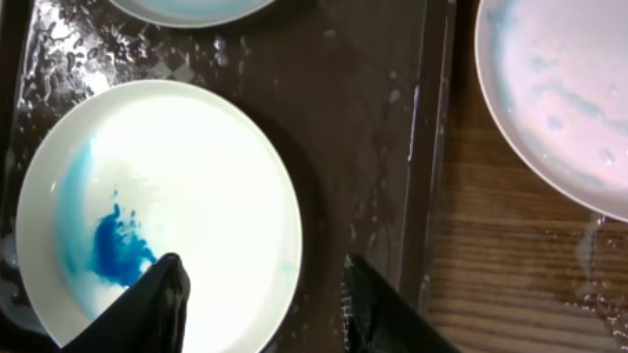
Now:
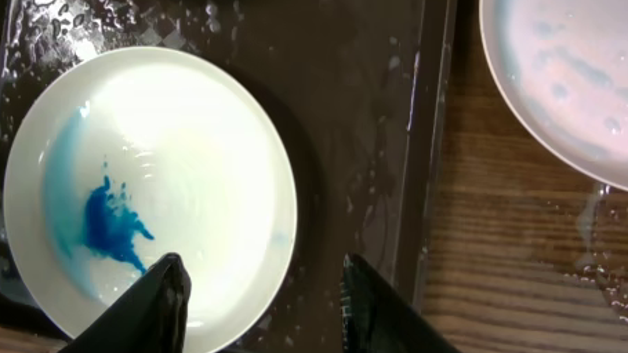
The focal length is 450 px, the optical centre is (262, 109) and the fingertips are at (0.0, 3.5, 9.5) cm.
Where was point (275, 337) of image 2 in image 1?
out of view
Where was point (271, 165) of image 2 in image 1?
[277, 194]
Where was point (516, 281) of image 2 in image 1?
[518, 310]
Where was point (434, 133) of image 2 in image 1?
[433, 164]
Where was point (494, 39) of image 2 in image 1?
[490, 73]
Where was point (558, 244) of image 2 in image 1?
[558, 273]
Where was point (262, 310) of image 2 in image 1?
[268, 338]
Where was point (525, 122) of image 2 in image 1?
[521, 153]
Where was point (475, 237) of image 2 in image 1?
[476, 266]
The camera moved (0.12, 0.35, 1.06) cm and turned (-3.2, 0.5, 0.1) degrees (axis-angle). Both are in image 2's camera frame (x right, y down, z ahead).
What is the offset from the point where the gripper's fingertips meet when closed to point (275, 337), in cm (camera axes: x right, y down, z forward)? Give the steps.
Match in image 1: out of view, so can't triangulate
Depth by eye ≈ 26.1 cm
Right of the camera = (x − centre x) × depth / focal length = (275 − 262) × 26.1 / 450 = 0.8 cm
Down from the camera = (y − centre y) × depth / focal length = (337 − 109) × 26.1 / 450 = 13.2 cm
From the fingertips = (right, down, depth) − fingertips = (0.8, 13.2, 26.1) − (0.0, 3.5, 9.5) = (0.8, 9.7, 16.6) cm
Between the fingers? no
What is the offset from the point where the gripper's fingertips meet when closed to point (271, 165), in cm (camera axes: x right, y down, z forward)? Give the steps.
Match in image 1: (277, 194)
Lens distortion: small
With the camera's turn undone = (277, 194) rotated by (3.2, -0.5, -0.1) degrees = (273, 168)
Parallax in y = 168 − 165 = 3 px, too small to triangulate
Depth by eye ≈ 25.9 cm
Right of the camera = (x − centre x) × depth / focal length = (271 − 262) × 25.9 / 450 = 0.5 cm
Down from the camera = (y − centre y) × depth / focal length = (165 − 109) × 25.9 / 450 = 3.2 cm
From the fingertips = (right, down, depth) − fingertips = (0.5, 3.2, 25.9) − (0.0, 3.5, 9.5) = (0.5, -0.3, 16.4) cm
Between the fingers? no
